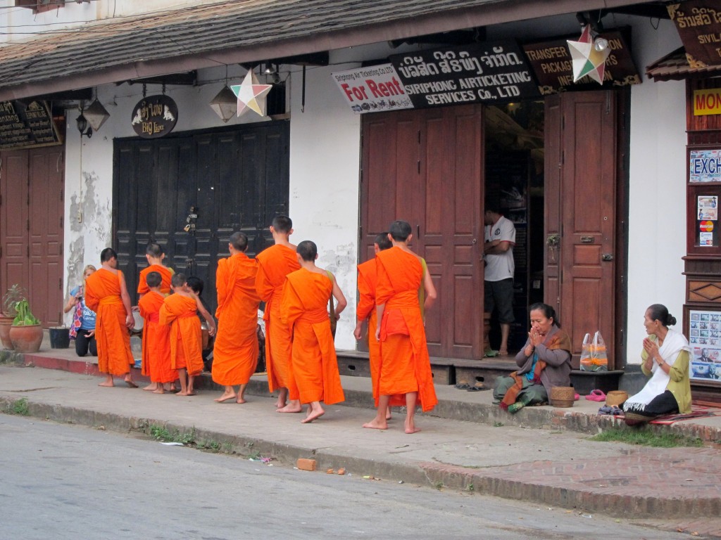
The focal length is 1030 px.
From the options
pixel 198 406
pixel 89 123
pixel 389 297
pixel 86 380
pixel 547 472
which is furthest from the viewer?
pixel 89 123

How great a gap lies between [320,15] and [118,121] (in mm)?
5339

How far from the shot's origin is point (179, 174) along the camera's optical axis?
1495 centimetres

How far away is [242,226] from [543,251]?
403cm

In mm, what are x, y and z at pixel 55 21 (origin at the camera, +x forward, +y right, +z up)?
(17578, -5200, 4241)

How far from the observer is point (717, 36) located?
28.4ft

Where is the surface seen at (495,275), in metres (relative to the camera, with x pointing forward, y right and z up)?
(11.89, 1.55, -0.07)

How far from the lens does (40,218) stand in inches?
676

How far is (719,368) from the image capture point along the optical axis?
9.07 metres

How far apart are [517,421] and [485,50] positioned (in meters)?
3.88

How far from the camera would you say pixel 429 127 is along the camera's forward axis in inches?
463

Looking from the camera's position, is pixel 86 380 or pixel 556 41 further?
pixel 86 380

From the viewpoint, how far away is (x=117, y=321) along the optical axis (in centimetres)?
1227

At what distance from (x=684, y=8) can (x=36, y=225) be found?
39.1 ft

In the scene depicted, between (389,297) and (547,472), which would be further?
(389,297)

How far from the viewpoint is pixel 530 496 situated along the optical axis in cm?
710

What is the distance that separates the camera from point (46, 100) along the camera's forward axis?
16.3 metres

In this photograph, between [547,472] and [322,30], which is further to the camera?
[322,30]

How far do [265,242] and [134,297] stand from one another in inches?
129

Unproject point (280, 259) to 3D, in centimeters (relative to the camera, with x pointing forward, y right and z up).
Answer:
(1023, -79, 11)

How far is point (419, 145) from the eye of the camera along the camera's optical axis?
1185cm

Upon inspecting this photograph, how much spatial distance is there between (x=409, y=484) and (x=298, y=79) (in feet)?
22.8

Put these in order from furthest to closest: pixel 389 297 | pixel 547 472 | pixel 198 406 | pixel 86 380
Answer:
pixel 86 380 → pixel 198 406 → pixel 389 297 → pixel 547 472
